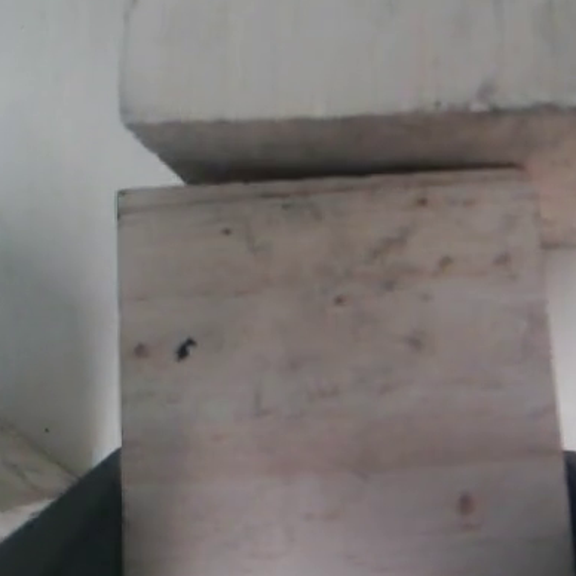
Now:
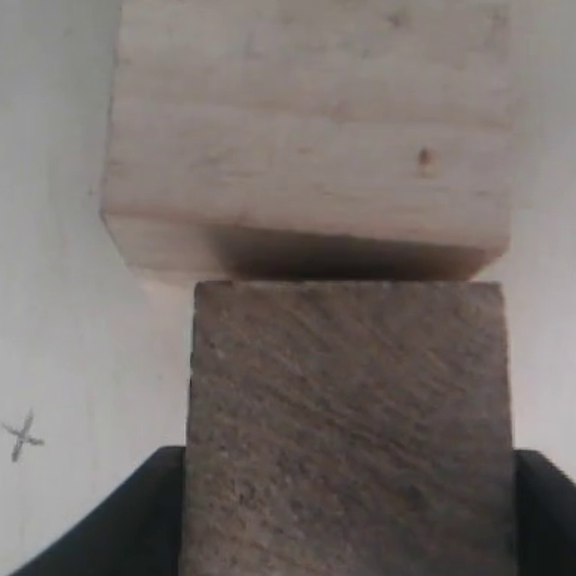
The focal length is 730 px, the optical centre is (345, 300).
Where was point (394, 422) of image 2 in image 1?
out of view
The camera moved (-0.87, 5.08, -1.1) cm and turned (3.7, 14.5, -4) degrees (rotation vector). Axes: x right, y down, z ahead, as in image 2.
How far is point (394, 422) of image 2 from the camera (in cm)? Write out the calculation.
Same point in image 1: out of view, so can't triangulate
Depth by eye ~ 10.0 cm
